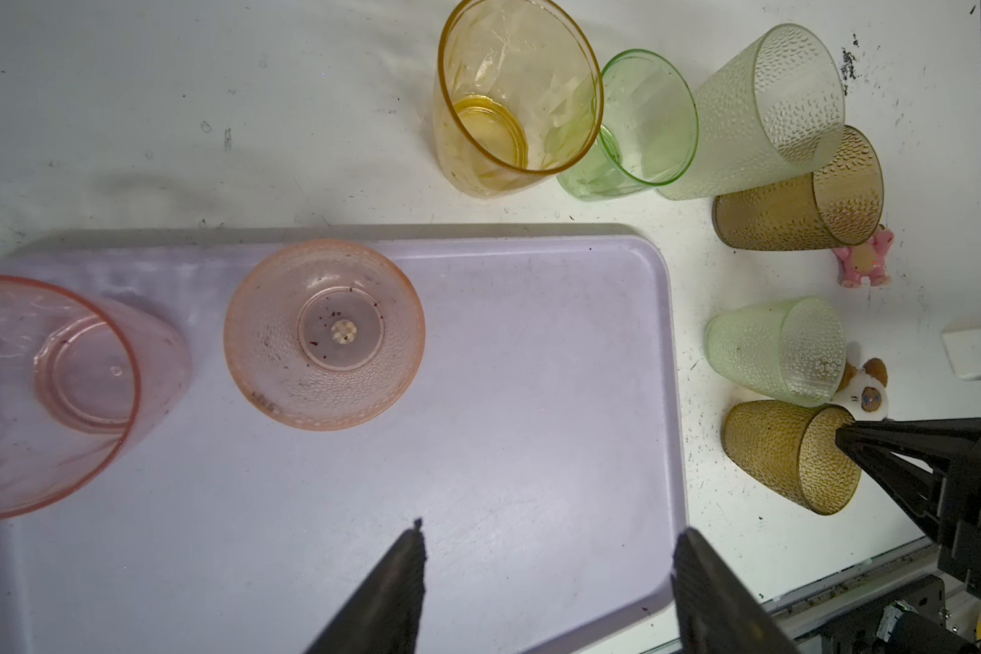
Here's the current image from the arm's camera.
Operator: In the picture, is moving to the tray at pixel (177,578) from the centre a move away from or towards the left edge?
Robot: towards
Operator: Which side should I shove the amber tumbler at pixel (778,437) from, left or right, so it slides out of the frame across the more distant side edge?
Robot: right
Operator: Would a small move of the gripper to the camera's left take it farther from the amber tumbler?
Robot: yes
